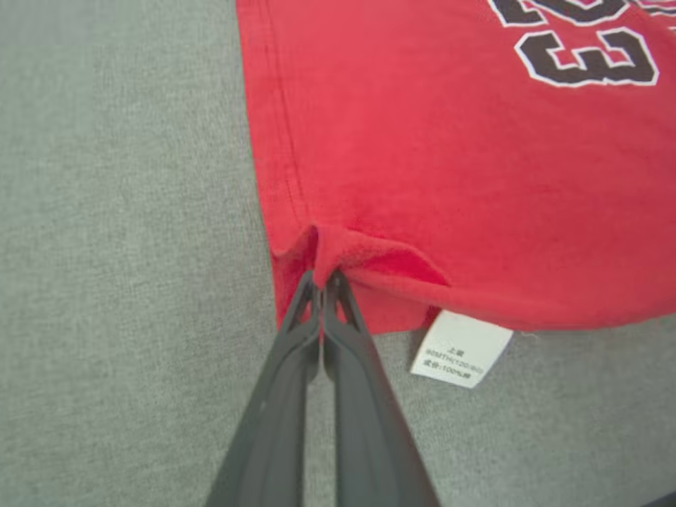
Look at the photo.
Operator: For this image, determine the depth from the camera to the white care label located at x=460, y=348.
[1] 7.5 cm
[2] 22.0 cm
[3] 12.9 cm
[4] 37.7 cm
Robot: [3] 12.9 cm
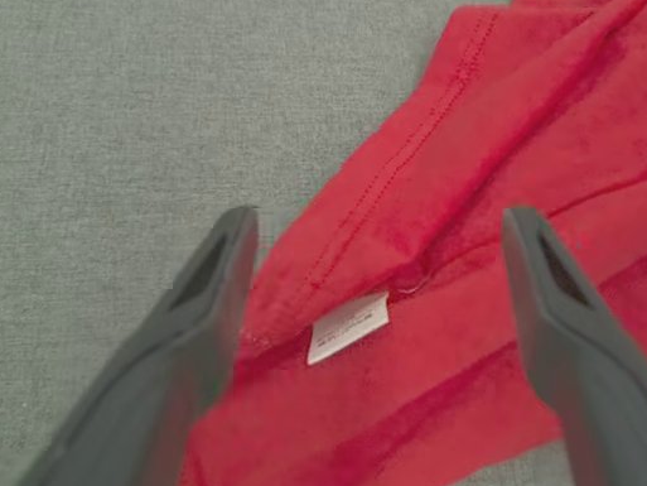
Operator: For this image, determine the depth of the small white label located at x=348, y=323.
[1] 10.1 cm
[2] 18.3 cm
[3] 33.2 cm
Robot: [2] 18.3 cm
